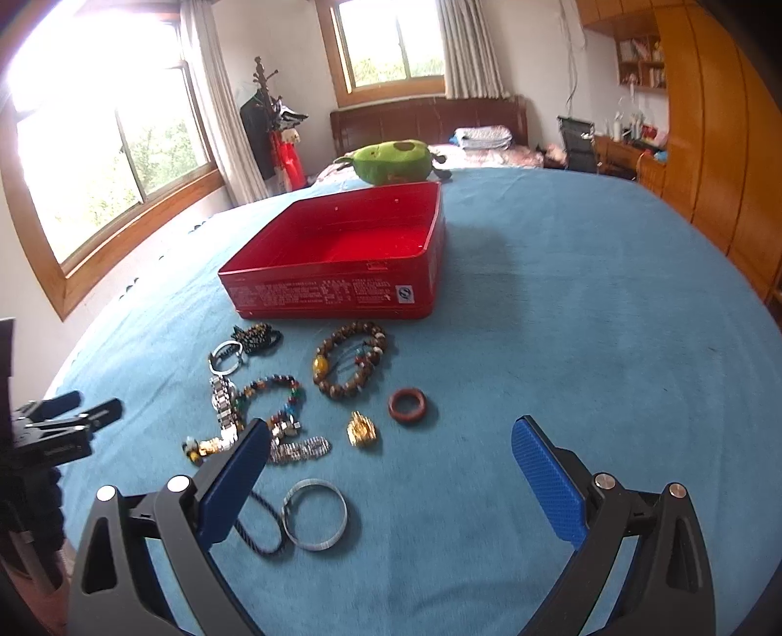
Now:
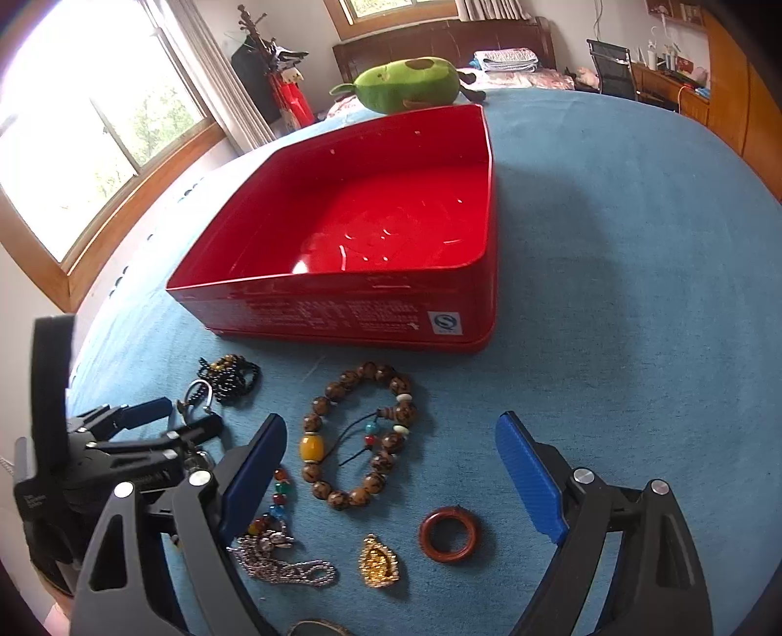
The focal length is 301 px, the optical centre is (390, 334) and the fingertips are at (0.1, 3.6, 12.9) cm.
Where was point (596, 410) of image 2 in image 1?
[495, 342]
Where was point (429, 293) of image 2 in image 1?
[397, 273]
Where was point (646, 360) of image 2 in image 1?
[532, 320]
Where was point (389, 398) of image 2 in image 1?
[370, 338]
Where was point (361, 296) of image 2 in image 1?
[361, 275]
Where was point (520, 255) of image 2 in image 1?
[454, 273]
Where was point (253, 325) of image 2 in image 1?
[282, 303]
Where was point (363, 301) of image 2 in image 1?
[361, 279]
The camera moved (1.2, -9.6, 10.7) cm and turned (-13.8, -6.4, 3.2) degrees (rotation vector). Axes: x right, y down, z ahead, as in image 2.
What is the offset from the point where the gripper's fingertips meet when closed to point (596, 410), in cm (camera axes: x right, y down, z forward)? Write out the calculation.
Same point in image 1: (495, 342)
Lens distortion: too large to triangulate
Depth by eye ~ 12.6 cm
Right of the camera ~ 10.6 cm
Down from the camera ~ 4.0 cm
Offset = (right, down, depth) - fingertips = (10.6, 4.0, 12.6) - (0.1, 3.6, 12.9) = (10.5, 0.4, -0.3) cm
Between the fingers? no
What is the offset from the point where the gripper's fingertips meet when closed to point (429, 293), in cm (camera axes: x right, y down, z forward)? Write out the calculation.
Same point in image 1: (397, 273)
Lens distortion: small
Corrected for the turn = (397, 273) rotated by (13.8, 6.4, -3.2) degrees = (427, 190)
Disparity in y = 190 - 293 = -103 px
Pixels from centre = 190 - 334 = -144 px
Depth = (focal length * move down - pixels from centre * move ahead) / disparity = (301 * (-9.6) - (-144) * 10.7) / (-103) = (-2889.6 - (-1540.8)) / (-103) = -1348.8 / (-103) = 13.1 cm
Right of the camera = (x - centre x) * depth / focal length = (429 - 390) * 13.1 / 301 = 1.7 cm
Down from the camera = (y - centre y) * depth / focal length = (293 - 334) * 13.1 / 301 = -1.8 cm
Offset = (right, down, depth) - fingertips = (1.7, -1.8, 13.1) - (0.1, 3.6, 12.9) = (1.6, -5.4, 0.2) cm
Between the fingers? no
